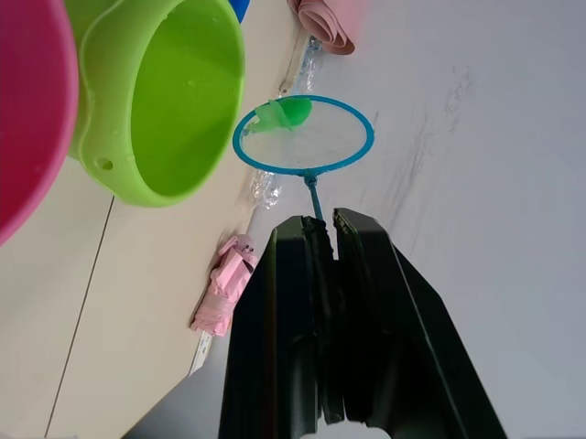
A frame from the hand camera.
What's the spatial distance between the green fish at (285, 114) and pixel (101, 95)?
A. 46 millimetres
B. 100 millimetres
B.
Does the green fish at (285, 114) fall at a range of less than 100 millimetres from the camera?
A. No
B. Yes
A.
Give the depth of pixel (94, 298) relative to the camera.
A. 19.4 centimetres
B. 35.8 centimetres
B.
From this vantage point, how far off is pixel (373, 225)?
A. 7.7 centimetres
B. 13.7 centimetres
A.
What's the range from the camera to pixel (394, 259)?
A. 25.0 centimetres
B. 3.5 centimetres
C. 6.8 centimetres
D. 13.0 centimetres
C.
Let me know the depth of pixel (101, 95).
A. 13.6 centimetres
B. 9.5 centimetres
A.
